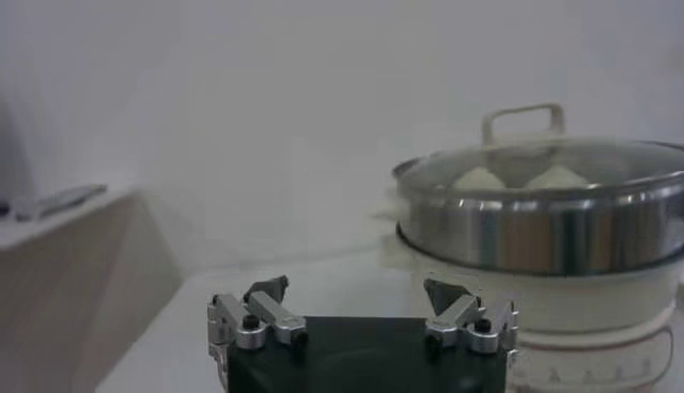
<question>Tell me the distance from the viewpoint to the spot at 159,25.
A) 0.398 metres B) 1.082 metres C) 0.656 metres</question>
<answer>C)</answer>
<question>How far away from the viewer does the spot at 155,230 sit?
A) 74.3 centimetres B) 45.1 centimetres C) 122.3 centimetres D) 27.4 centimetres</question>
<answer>A)</answer>
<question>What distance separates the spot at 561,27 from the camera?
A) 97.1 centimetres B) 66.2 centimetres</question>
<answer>B)</answer>
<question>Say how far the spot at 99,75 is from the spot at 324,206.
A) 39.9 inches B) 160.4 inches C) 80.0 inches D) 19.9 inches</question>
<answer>D)</answer>
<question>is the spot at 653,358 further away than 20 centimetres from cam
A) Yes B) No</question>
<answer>A)</answer>
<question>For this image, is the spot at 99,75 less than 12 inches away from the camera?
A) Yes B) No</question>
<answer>B)</answer>
